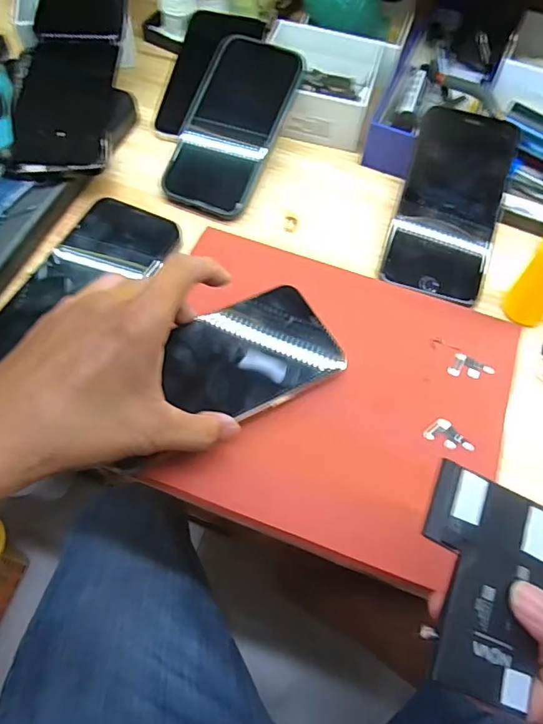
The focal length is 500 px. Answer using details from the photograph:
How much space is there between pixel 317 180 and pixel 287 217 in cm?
5.1

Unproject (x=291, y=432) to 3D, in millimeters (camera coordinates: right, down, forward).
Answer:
(13, 44, 316)

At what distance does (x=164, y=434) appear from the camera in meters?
0.251

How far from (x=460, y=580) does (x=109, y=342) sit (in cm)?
19.0

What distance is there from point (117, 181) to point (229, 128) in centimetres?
10.1

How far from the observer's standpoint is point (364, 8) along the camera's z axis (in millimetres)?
446

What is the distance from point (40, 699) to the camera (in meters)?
0.404

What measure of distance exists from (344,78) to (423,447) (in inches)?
14.62

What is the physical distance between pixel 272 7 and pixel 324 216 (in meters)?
0.284

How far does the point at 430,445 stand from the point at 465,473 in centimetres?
8.3

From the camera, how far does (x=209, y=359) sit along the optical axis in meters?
0.318

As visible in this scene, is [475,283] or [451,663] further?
[475,283]

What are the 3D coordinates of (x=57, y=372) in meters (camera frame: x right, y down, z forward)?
(-0.097, 0.005, 0.226)

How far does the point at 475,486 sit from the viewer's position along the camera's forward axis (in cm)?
23.2

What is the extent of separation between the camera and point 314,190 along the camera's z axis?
423mm

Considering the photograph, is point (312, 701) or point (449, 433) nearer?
point (449, 433)

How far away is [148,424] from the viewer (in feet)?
0.802

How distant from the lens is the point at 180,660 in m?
0.445

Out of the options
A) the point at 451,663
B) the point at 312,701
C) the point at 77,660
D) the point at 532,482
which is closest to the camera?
the point at 451,663

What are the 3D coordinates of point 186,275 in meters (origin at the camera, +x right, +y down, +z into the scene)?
(-0.044, -0.045, 0.259)

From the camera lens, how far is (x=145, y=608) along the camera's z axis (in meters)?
0.475

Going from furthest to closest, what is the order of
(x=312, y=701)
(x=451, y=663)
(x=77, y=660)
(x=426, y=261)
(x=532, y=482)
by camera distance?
(x=312, y=701), (x=77, y=660), (x=426, y=261), (x=532, y=482), (x=451, y=663)

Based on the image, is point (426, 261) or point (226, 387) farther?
point (426, 261)
